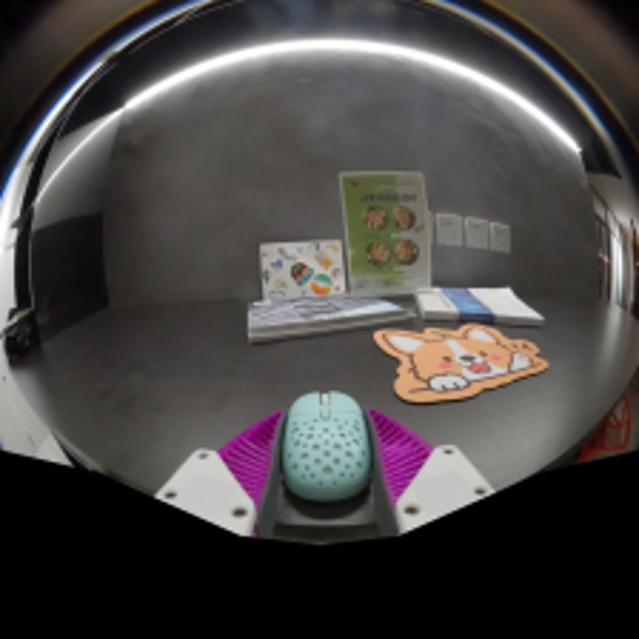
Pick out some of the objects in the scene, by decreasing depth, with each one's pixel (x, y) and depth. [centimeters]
- white patterned card: [309, 266], 63.2 cm
- white wall socket: [449, 229], 61.9 cm
- white wall socket: [477, 235], 61.6 cm
- white wall socket: [500, 235], 60.7 cm
- green menu sign: [386, 215], 55.0 cm
- white blue paper stack: [503, 306], 45.0 cm
- orange corgi mouse pad: [469, 360], 28.2 cm

